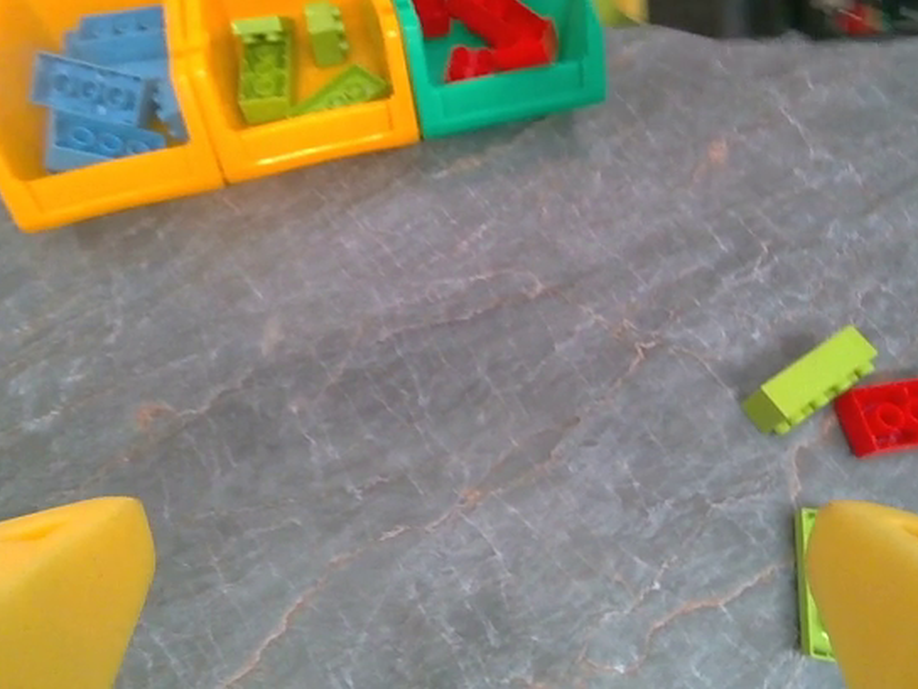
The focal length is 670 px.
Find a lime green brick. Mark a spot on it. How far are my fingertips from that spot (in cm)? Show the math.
Where the fingertips would meet: at (477, 531), depth ≈ 9.4 cm
Lime green brick: at (836, 363), depth ≈ 33.2 cm
Forward = object depth − fingertip depth = 33.2 − 9.4 = 23.8 cm
Right of the fingertips ≈ 18.4 cm
Down from the fingertips ≈ 0.5 cm
Straight-line distance = √(forward² + right² + down²) = √(23.8² + 18.4² + 0.5²) = 30.1 cm
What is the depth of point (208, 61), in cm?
38.0
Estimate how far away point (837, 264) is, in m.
0.39
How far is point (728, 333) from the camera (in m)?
0.38
